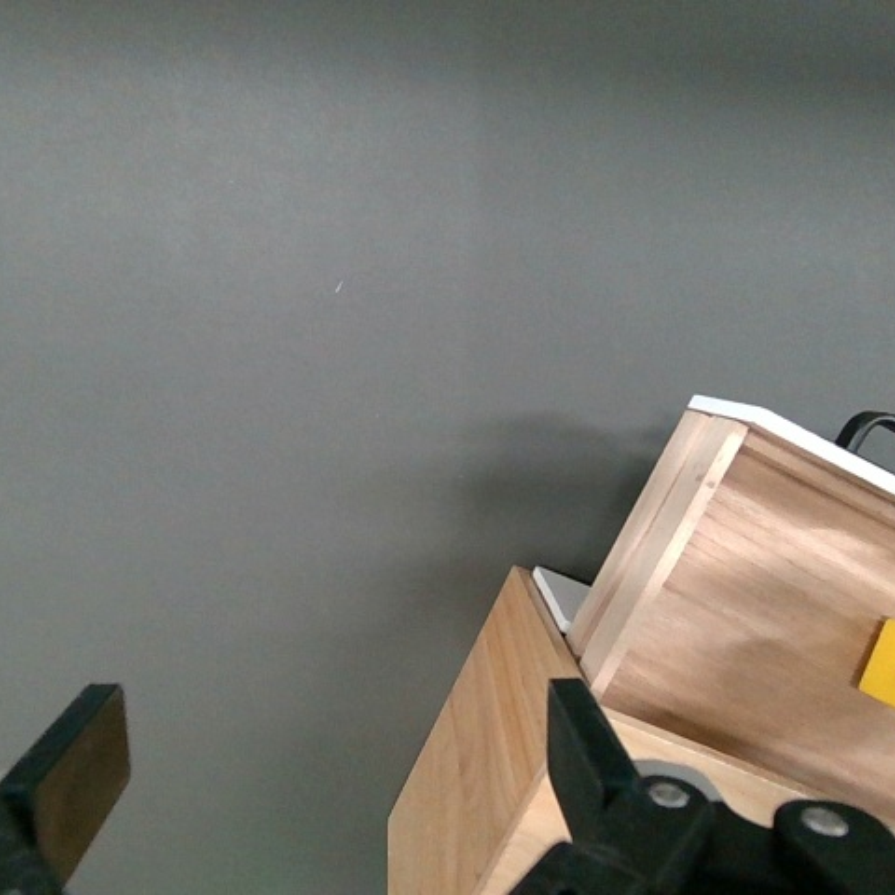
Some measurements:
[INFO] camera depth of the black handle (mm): 410
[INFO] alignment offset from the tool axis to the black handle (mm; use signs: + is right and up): +282, +58
